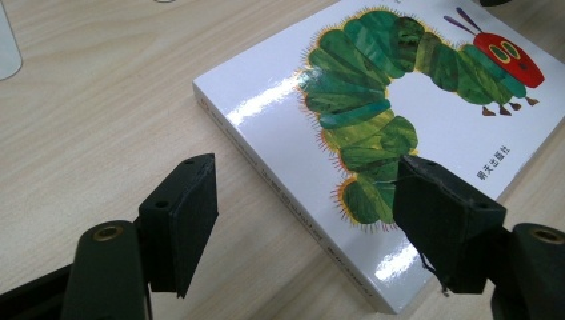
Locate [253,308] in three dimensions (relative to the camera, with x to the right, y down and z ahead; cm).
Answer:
(-1.1, 5.8, 11.3)

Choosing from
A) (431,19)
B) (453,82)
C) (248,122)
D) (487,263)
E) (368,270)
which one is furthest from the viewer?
(431,19)

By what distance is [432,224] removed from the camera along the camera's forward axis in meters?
0.077

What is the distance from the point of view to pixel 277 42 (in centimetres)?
15.1

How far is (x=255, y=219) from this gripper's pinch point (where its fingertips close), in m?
0.032

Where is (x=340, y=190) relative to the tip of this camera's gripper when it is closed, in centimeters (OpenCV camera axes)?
(1.4, 0.5, 0.7)

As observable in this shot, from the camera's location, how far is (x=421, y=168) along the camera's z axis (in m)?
0.085

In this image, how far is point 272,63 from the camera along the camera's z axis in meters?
0.145

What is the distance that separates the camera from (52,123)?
137 millimetres

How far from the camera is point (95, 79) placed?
0.493 feet

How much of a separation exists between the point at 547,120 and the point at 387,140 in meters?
0.088

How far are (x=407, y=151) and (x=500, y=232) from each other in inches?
2.75

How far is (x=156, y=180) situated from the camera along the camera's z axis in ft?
0.428

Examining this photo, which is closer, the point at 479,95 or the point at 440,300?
the point at 440,300

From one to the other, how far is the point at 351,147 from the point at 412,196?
0.047 meters

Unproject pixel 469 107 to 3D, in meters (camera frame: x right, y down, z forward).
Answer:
(0.095, -0.027, 0.146)

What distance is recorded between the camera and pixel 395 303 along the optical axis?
0.349 ft

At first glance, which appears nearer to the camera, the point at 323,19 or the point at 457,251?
the point at 457,251

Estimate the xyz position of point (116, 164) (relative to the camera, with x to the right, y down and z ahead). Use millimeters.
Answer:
(-76, 2, 132)

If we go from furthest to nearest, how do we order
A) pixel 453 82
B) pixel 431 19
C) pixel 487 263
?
pixel 431 19 → pixel 453 82 → pixel 487 263

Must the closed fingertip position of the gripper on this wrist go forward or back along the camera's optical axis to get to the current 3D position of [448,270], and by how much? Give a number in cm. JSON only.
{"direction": "back", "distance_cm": 4.2}

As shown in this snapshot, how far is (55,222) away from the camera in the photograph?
119 millimetres

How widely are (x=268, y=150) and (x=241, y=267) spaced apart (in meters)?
0.050

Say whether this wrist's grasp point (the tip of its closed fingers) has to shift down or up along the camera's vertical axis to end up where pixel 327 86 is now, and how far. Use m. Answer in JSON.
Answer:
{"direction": "up", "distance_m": 0.044}

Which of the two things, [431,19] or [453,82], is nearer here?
[453,82]

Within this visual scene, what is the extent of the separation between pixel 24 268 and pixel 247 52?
0.131 metres
